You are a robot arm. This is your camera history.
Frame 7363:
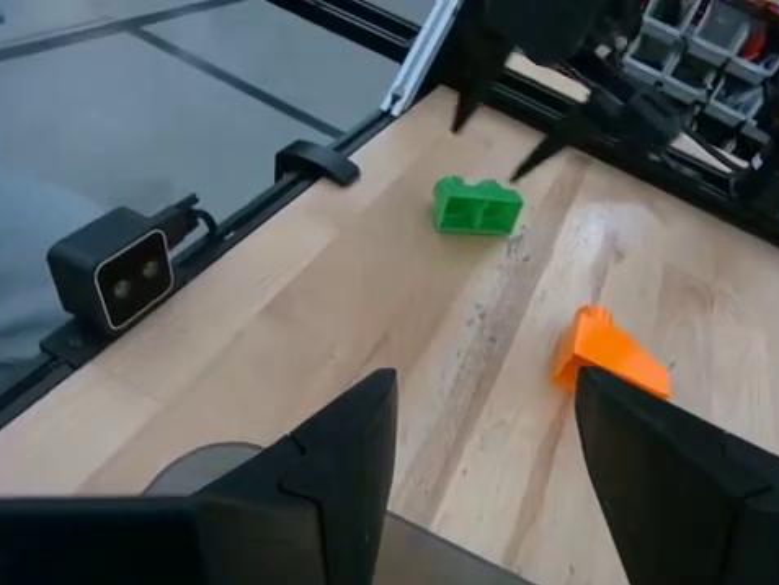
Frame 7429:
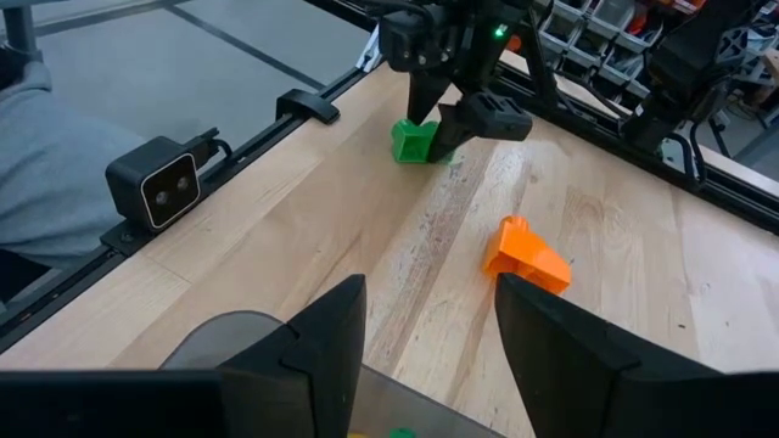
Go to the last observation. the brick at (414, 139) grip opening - 36 mm
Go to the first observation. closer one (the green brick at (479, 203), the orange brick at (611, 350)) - the orange brick
